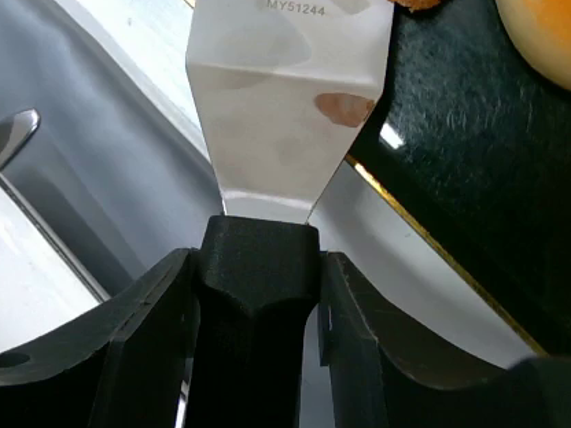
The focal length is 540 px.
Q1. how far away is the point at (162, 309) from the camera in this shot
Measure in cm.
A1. 10.5 centimeters

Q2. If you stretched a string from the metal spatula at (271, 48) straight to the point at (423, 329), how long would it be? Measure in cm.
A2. 10.5 centimeters

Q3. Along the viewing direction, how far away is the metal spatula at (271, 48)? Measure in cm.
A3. 16.5 centimeters

